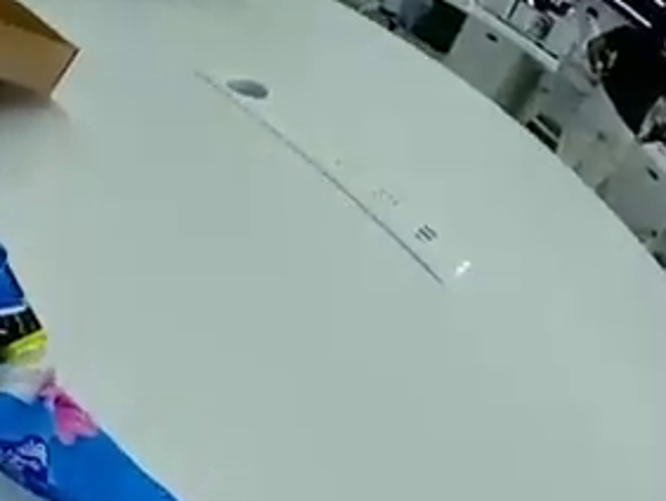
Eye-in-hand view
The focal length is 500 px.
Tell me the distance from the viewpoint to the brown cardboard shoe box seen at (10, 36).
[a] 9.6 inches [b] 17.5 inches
[a]
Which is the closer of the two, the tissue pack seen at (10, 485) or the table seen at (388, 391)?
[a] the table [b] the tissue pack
[b]
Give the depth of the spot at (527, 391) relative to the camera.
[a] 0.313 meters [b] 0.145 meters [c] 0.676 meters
[a]
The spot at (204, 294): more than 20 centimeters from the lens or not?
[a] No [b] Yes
[b]
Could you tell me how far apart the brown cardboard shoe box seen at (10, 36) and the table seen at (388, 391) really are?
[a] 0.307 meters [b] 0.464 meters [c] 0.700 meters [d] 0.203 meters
[a]
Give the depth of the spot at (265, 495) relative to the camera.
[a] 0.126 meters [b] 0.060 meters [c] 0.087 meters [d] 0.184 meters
[d]
